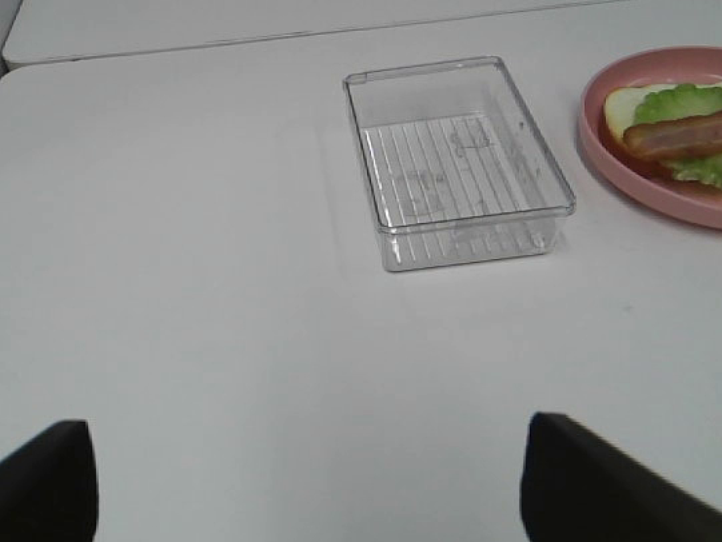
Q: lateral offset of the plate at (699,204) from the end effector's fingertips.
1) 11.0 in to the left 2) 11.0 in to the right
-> 2
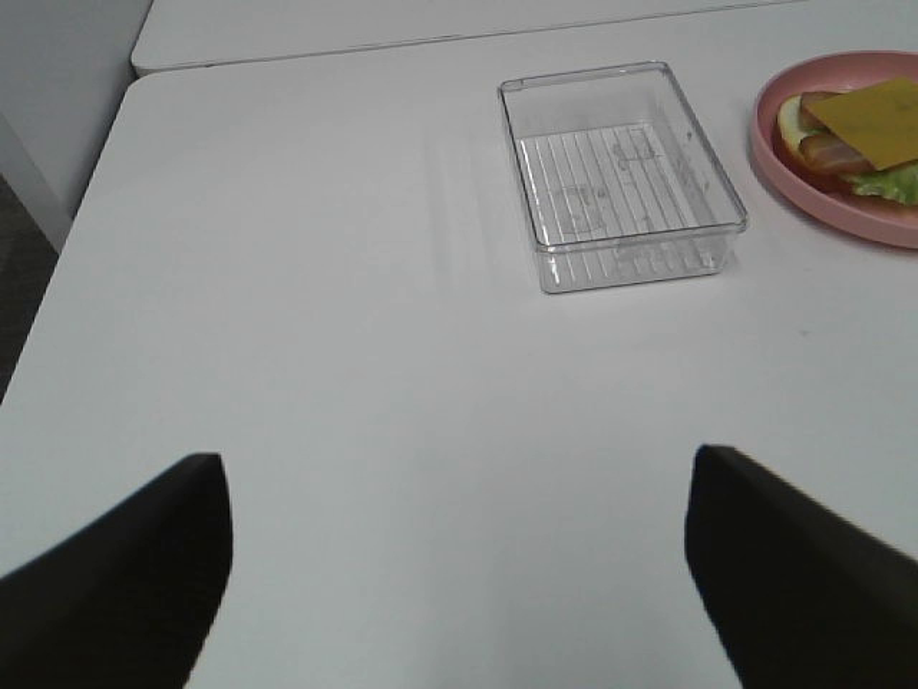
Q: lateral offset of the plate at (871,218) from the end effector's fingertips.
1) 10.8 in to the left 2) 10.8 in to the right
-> 2
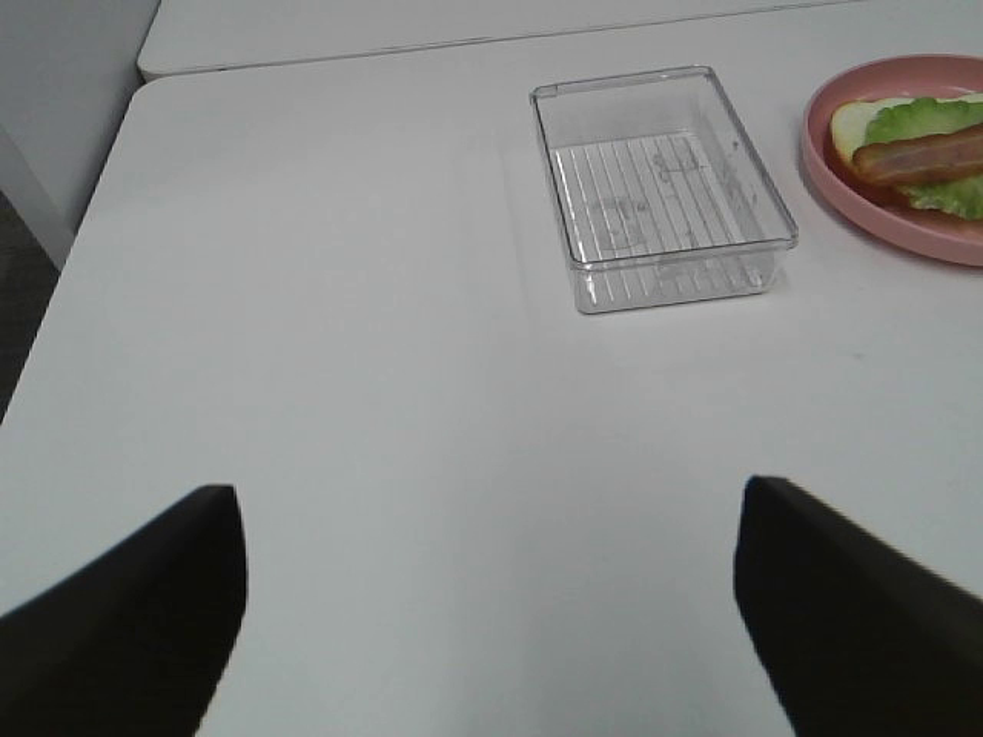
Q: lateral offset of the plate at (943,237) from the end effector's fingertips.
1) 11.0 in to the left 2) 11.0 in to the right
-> 2
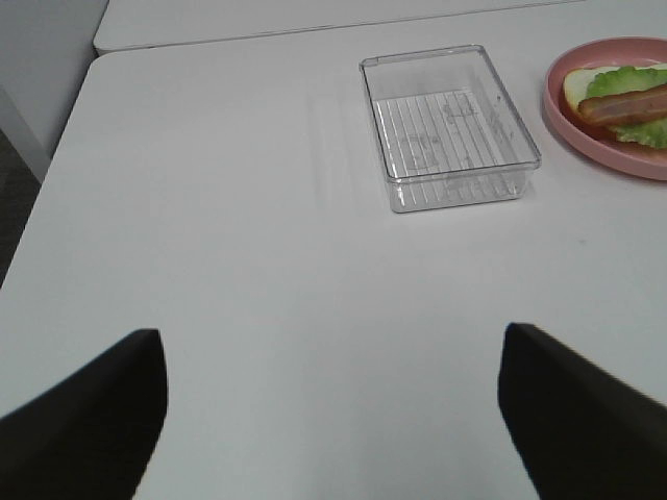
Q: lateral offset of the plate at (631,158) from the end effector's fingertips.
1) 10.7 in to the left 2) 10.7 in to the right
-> 2
